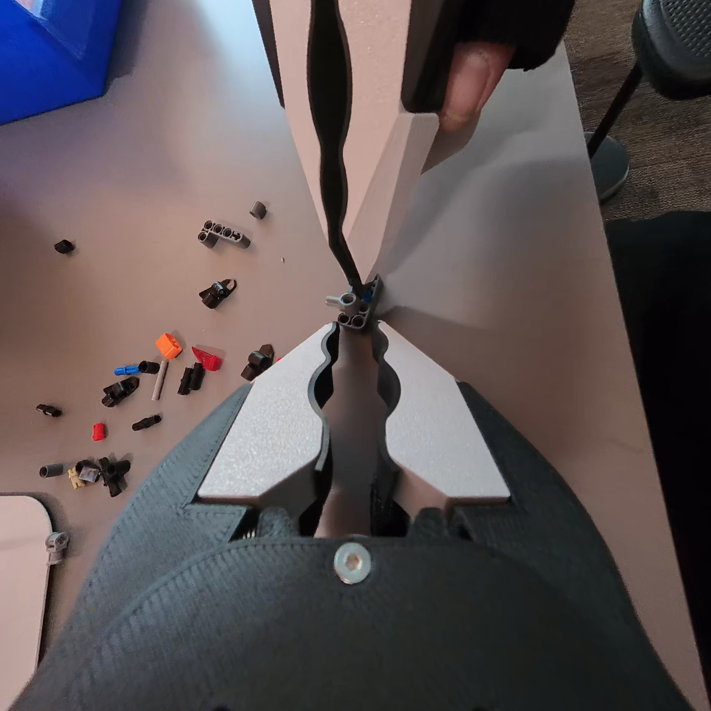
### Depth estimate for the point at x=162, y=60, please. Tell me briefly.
Close to 23.8 centimeters.

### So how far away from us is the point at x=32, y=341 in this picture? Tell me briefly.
Close to 21.5 centimeters.

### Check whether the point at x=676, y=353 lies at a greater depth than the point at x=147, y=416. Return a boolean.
False

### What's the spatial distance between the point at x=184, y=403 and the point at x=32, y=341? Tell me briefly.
It's about 14.5 centimeters.

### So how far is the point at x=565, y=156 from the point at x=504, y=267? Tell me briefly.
Straight line: 6.3 centimeters.

